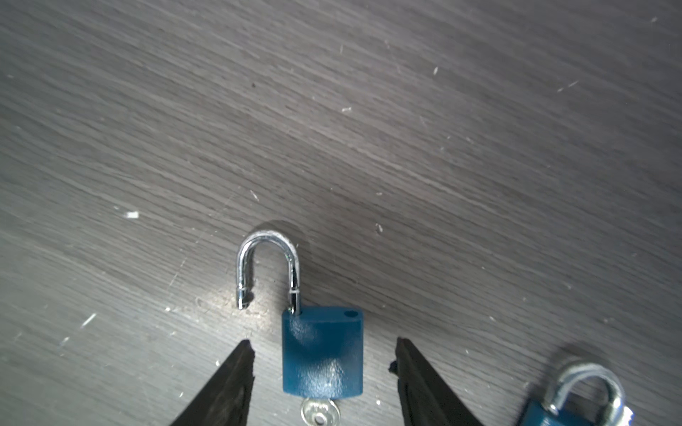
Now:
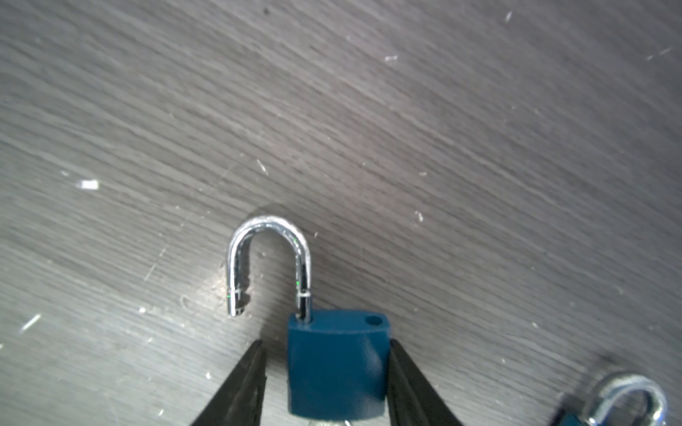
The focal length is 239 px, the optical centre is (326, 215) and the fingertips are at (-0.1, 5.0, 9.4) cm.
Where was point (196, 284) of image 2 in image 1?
[207, 288]
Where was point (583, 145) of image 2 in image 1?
[512, 163]
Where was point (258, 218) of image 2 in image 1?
[258, 233]
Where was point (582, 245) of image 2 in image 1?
[525, 246]
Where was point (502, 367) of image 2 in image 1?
[467, 358]
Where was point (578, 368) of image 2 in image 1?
[539, 359]
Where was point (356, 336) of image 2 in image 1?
[336, 324]
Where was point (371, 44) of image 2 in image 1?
[330, 101]
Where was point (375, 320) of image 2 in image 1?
[352, 313]
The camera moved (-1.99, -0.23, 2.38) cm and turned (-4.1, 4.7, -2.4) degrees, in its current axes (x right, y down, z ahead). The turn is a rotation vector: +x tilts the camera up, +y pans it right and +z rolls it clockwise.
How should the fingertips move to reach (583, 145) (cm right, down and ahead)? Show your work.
Same point in image 1: (512, 163)
Lens distortion: small
Corrected for the turn = (512, 163) rotated by (4.1, -4.7, 2.4) degrees = (487, 156)
Shift in x = 487 - 583 = -96 px
Pixels from centre = 487 - 326 = 161 px
Depth = (focal length * move right - pixels from centre * move ahead) / shift = (239 * (-1.99) - 161 * 2.38) / (-96) = (-475.61 - 383.18) / (-96) = -858.79 / (-96) = 8.9 cm
Right of the camera = (x - centre x) * depth / focal length = (583 - 326) * 8.9 / 239 = 9.6 cm
Down from the camera = (y - centre y) * depth / focal length = (145 - 215) * 8.9 / 239 = -2.6 cm
Offset = (right, down, depth) - fingertips = (9.6, -2.6, 8.9) - (-0.1, 5.0, 9.4) = (9.7, -7.6, -0.5) cm
Between the fingers? no
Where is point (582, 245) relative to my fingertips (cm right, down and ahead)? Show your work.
Same point in image 1: (525, 246)
Lens distortion: small
Corrected for the turn = (525, 246) rotated by (4.1, -4.7, 2.4) degrees = (492, 235)
Shift in x = 492 - 582 = -90 px
Pixels from centre = 492 - 326 = 166 px
Depth = (focal length * move right - pixels from centre * move ahead) / shift = (239 * (-1.99) - 166 * 2.38) / (-90) = (-475.61 - 395.08) / (-90) = -870.69 / (-90) = 9.7 cm
Right of the camera = (x - centre x) * depth / focal length = (582 - 326) * 9.7 / 239 = 10.4 cm
Down from the camera = (y - centre y) * depth / focal length = (245 - 215) * 9.7 / 239 = 1.2 cm
Offset = (right, down, depth) - fingertips = (10.4, 1.2, 9.7) - (-0.1, 5.0, 9.4) = (10.5, -3.8, 0.3) cm
Between the fingers? no
